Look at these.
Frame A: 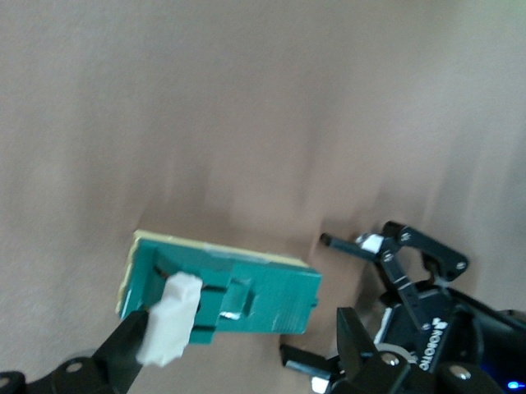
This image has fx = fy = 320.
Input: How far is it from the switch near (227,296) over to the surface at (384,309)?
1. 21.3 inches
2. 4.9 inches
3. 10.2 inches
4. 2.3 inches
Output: 2
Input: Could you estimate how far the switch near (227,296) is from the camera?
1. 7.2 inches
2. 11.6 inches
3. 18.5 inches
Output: 1
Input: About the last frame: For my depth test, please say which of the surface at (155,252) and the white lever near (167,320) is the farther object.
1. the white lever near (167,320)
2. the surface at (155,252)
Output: 2
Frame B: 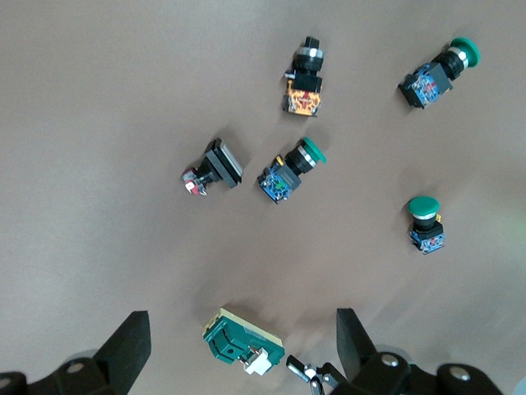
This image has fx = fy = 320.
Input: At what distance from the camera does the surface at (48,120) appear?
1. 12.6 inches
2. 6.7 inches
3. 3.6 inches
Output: 1
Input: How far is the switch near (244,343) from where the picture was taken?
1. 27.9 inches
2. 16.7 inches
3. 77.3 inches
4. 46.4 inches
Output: 2
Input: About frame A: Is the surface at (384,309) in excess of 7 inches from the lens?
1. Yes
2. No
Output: 1
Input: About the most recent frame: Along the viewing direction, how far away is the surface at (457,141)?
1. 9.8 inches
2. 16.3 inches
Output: 2
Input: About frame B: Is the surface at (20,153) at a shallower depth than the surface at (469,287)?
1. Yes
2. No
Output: 1
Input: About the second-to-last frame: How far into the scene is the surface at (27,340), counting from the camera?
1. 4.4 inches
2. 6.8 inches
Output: 2
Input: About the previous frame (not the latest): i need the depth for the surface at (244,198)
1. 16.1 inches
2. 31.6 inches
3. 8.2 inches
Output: 3
